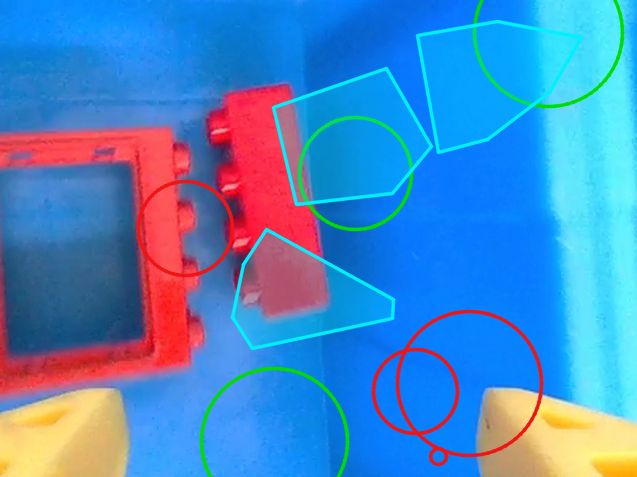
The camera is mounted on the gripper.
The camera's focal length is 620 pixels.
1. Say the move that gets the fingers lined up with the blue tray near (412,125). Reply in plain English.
To line the gripper up with the blue tray near (412,125), it should move 2.7 cm right and 2.0 cm up.
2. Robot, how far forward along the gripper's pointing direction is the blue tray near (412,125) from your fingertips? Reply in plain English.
The along-axis distance from the fingertips to the blue tray near (412,125) works out to 7.5 cm.
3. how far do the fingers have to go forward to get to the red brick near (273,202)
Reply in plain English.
For the fingertips to be even with the red brick near (273,202), the arm must advance 8.8 cm.
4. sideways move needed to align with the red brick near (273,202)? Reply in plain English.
The off-center distance of the red brick near (273,202) from the gripper centerline is 0.8 cm left.
